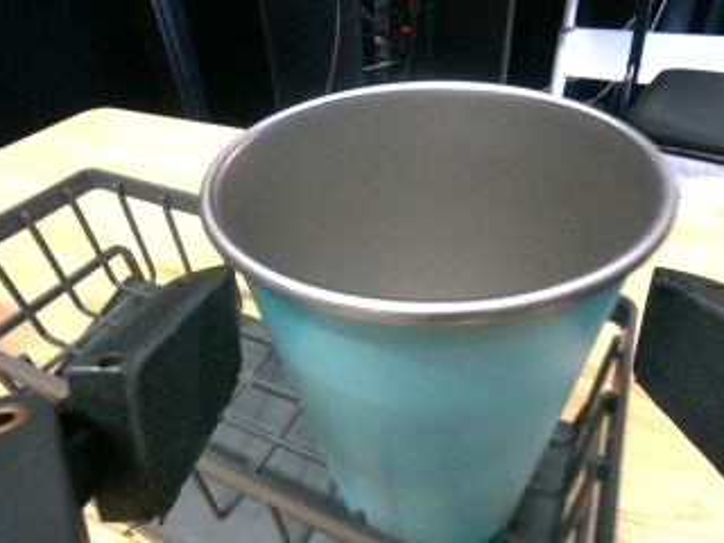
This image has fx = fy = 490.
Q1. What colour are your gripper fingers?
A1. Black

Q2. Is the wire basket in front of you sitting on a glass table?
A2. No, the basket is sitting on a light wood-coloured table.

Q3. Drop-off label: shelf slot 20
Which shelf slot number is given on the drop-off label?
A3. 20

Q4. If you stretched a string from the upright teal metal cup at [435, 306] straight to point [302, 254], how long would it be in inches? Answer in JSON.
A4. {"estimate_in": 2.7}

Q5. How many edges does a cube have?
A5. Twelve edges

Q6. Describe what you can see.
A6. An empty teal metal cup stands in a dark wire basket on a light wooden table, with black gripper fingers on either side and dark equipment in the background.

